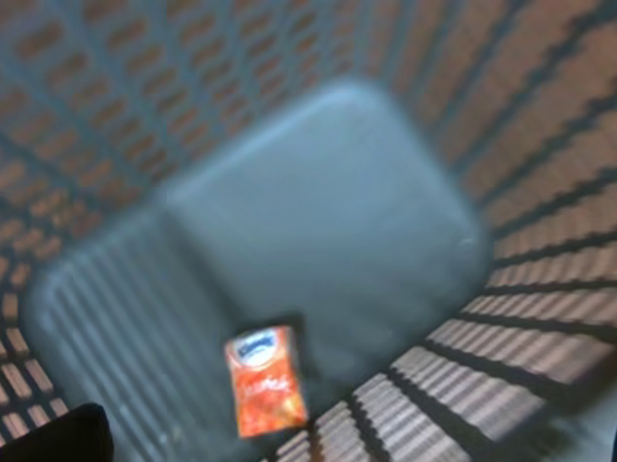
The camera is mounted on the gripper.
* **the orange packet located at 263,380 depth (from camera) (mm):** 366
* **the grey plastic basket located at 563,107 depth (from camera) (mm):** 267
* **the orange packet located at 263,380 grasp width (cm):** 4.8
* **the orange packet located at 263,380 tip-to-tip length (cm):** 7.7
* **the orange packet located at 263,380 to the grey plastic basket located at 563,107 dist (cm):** 27.8
